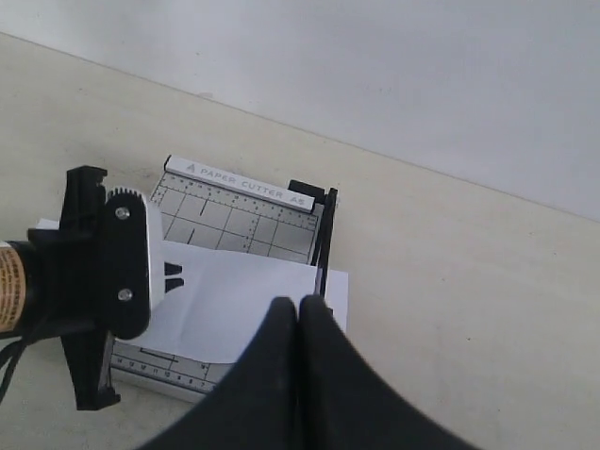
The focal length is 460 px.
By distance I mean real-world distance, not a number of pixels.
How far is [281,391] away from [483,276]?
52.2 centimetres

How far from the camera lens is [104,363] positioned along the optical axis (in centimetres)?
29.2

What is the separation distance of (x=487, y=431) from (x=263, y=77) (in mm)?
450

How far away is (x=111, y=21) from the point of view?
0.55 m

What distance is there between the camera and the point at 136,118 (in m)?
0.58

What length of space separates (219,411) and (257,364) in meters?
0.01

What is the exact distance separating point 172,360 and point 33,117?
1.151 feet

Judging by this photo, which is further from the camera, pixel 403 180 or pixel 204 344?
pixel 403 180

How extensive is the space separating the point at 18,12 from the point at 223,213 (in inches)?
15.23

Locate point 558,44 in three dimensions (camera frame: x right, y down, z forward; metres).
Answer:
(0.249, -0.174, 0.447)

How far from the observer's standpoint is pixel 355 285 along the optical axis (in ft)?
1.68

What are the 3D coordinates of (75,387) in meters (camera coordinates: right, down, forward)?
(-0.136, 0.098, 0.291)

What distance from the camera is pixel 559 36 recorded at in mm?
440

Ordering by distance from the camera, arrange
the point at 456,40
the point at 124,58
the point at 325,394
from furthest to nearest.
the point at 124,58
the point at 456,40
the point at 325,394

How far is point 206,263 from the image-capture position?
17.75 inches

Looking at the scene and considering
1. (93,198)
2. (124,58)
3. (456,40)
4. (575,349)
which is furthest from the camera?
(124,58)

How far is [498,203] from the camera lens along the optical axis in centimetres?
61.8

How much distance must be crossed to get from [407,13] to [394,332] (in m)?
0.32

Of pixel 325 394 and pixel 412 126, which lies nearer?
pixel 325 394

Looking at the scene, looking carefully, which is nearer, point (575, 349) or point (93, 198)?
point (93, 198)

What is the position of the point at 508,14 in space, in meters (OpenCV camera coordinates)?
(0.196, -0.198, 0.435)

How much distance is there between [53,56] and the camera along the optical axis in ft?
1.99

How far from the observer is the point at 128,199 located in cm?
24.8
